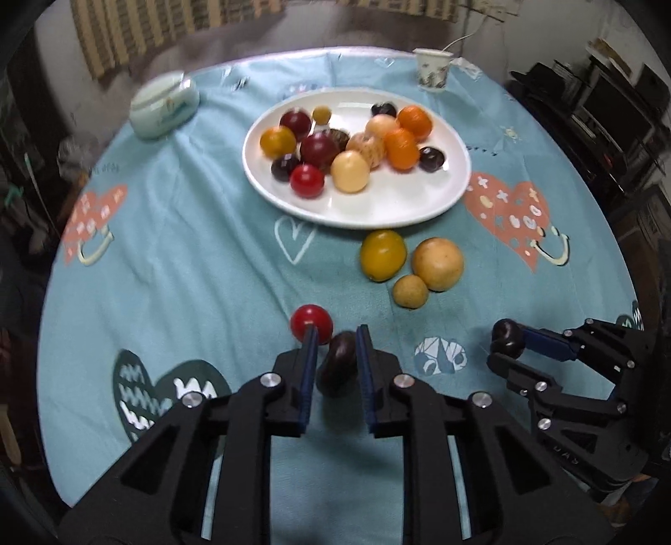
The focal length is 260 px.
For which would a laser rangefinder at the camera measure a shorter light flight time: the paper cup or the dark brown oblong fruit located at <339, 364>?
the dark brown oblong fruit
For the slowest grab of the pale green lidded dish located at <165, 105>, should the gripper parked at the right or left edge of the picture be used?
right
